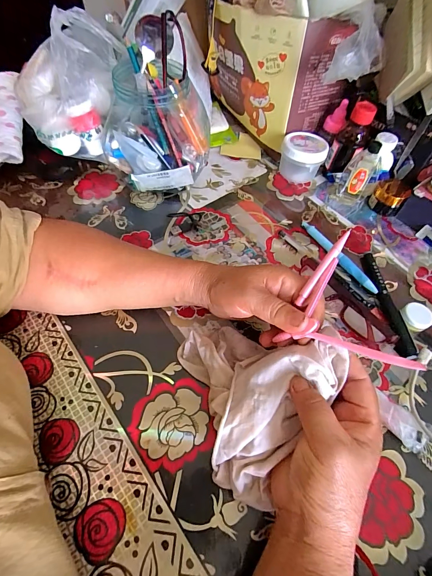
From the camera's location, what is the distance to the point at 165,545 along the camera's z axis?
0.715 feet

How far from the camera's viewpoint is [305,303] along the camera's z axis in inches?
9.35

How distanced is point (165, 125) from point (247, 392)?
0.32m

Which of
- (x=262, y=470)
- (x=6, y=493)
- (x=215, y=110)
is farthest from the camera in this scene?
(x=215, y=110)

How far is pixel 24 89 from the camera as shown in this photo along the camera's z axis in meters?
0.37

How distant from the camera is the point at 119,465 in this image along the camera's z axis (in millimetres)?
244

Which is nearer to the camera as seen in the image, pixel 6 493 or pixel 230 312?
pixel 6 493

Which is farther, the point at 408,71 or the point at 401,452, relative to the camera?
the point at 408,71

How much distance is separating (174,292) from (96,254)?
0.280ft

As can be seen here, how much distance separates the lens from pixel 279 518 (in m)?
0.20

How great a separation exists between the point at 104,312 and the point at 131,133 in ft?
0.79

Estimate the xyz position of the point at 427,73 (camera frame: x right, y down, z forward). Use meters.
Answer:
(0.235, -0.238, 0.322)

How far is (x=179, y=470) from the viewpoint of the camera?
0.805 ft

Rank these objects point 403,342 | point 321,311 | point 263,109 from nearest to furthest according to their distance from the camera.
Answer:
point 321,311
point 403,342
point 263,109

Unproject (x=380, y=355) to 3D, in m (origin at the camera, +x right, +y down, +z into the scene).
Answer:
(0.111, 0.046, 0.196)

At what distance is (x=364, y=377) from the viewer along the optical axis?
215 mm

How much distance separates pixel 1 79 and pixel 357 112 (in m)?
0.52

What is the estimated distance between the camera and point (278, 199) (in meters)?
0.44

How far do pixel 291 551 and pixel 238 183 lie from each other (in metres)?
0.42

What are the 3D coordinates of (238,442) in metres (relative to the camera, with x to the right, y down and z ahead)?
(0.017, 0.115, 0.216)

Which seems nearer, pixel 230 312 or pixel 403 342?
pixel 230 312

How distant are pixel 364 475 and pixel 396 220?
0.36 metres

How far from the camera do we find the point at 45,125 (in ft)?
1.19
